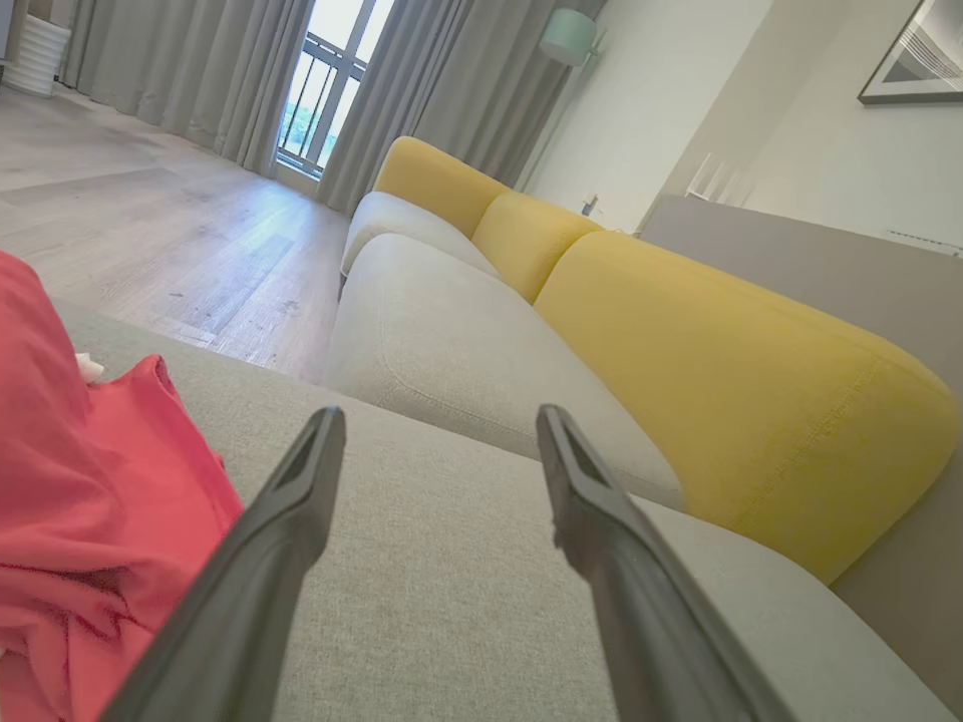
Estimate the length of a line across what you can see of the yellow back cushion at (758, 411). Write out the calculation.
Actual span ≈ 109.3 cm
Endpoints: (537, 299), (921, 494)
Apparent span = √((921 − 537)² + (494 − 299)²) = 431 px
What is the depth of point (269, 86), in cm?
306.8
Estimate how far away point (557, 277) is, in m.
1.624
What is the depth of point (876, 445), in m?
0.692
